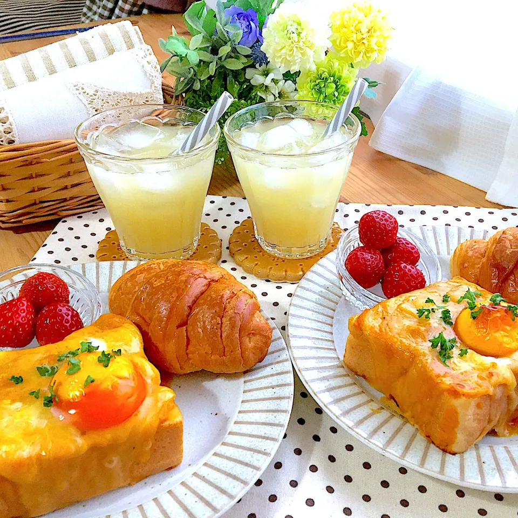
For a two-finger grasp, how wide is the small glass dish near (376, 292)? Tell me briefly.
6.6 centimetres wide.
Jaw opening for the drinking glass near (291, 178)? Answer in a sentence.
That'd be about 7.4 centimetres.
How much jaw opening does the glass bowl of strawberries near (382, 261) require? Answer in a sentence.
My estimate is 6.6 centimetres.
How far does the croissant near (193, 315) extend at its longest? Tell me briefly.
Around 9.7 centimetres, longest side.
